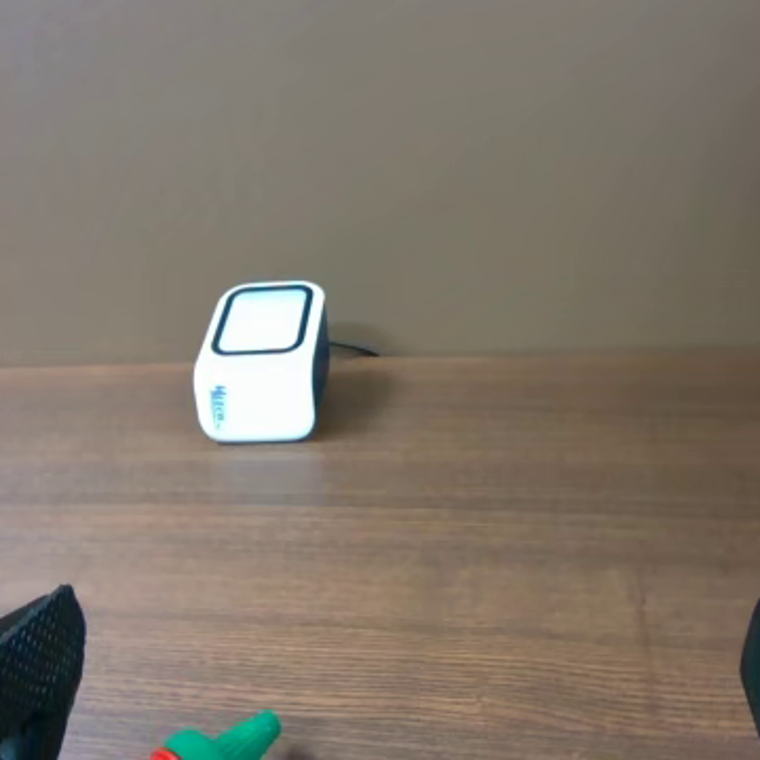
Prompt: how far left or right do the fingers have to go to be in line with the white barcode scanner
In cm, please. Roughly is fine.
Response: left 11

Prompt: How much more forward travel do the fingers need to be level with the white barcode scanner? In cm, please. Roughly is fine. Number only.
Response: 39

